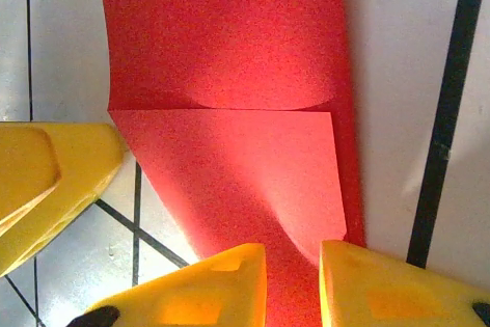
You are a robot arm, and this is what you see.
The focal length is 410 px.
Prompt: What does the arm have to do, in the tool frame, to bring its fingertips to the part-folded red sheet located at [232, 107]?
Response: left by 16 mm; up by 25 mm; forward by 29 mm

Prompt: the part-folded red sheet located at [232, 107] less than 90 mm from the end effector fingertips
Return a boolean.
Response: true

